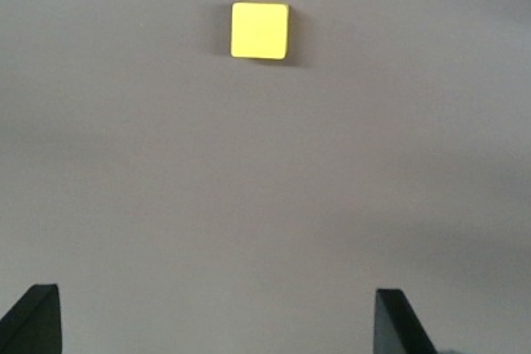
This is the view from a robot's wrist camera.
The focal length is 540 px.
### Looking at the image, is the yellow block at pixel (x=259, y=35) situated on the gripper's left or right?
Right

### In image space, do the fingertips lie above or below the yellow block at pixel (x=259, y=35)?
Below

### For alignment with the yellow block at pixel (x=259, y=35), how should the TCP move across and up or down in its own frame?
Right: 0.015 meters; up: 0.087 meters

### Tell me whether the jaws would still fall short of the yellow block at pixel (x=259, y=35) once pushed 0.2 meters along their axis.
Yep

